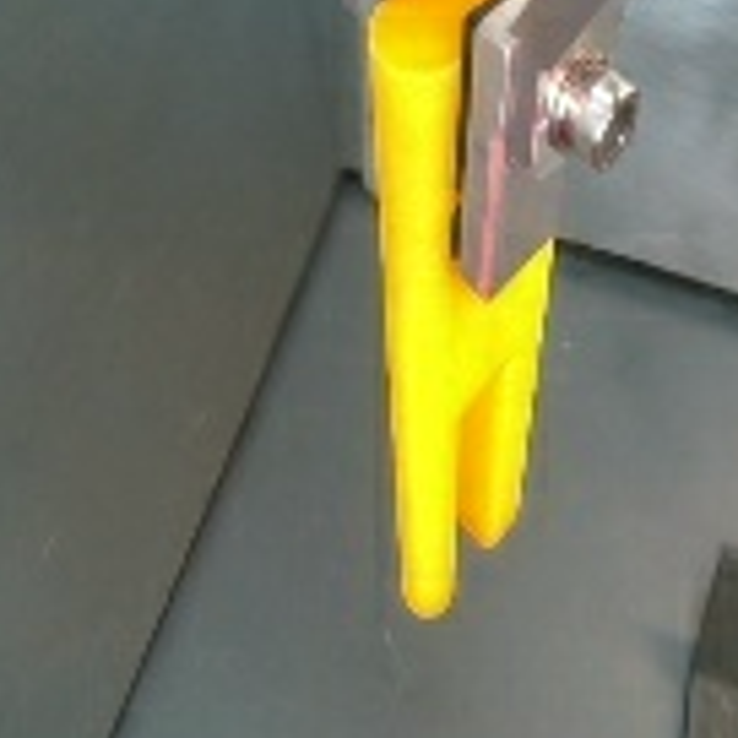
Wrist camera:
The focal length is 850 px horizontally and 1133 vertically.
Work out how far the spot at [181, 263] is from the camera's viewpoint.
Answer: about 37.4cm
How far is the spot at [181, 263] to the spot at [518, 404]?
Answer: about 21.2cm
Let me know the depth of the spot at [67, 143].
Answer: about 34.3cm
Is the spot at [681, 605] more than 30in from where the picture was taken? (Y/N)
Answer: N
